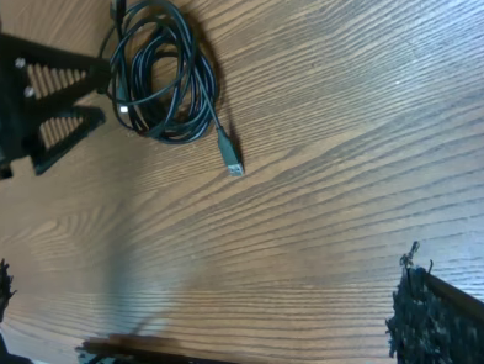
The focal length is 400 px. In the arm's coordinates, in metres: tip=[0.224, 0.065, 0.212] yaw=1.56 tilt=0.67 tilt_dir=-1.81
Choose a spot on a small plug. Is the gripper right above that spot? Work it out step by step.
Small plug: pixel (228, 152)
Going straight down, the gripper lands at: (412, 118)
Gap right in the picture ~ -0.141 m
Gap up in the picture ~ -0.050 m
Picture right, in the arm's axes = (cos(yaw), sin(yaw)) = (cos(1.56), sin(1.56)) = (0.011, 1.000)
Picture up, in the arm's axes = (-sin(yaw), cos(yaw)) = (-1.000, 0.011)
Move = gap right * picture right + gap up * picture up = -0.141 * (0.011, 1.000) + (-0.050) * (-1.000, 0.011) = (0.048, -0.142) m
New position = tip + move = (0.224, 0.065) + (0.048, -0.142) = (0.272, -0.077) m
Length of the move = sqrt(0.048**2 + (-0.142)**2) = 0.150 m
Lined up (within 0.02 m)? 0.150 >= 0.02, so no
